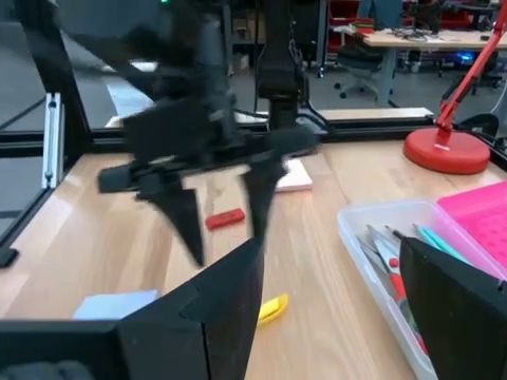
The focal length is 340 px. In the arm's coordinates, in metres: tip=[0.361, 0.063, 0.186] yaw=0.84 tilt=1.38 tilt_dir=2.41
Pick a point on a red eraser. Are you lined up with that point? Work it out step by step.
Red eraser: at (231, 216)
Spot straight below the gripper: below the picture
Error right in the picture: about -0.095 m
Error up in the picture: about 0.276 m
Picture right, in the arm's axes = (cos(yaw), sin(yaw)) = (cos(0.84), sin(0.84)) = (0.667, 0.745)
Picture up, in the arm's axes = (-sin(yaw), cos(yaw)) = (-0.745, 0.667)
Move = error right * picture right + error up * picture up = -0.095 * (0.667, 0.745) + 0.276 * (-0.745, 0.667) = (-0.269, 0.113) m
New position = tip + move = (0.361, 0.063) + (-0.269, 0.113) = (0.092, 0.176) m
Distance to move = sqrt((-0.269)^2 + 0.113^2) = 0.292 m
Lined up (within 0.02 m)? 0.292 >= 0.02, so no
